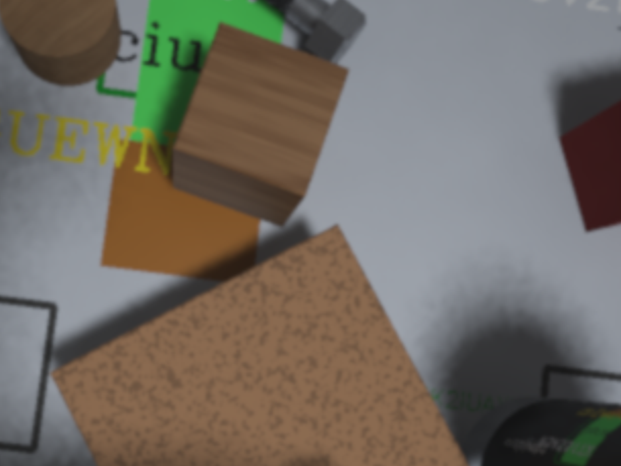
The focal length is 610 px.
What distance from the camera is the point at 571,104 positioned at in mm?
252

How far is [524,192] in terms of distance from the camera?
241 millimetres

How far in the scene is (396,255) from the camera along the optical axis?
225 millimetres

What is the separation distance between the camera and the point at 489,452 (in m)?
0.198

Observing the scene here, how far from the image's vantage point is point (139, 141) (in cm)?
21.5

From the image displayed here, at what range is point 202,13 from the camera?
23.0 centimetres

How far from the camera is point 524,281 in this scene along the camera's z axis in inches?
9.19

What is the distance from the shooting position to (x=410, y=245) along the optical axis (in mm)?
227
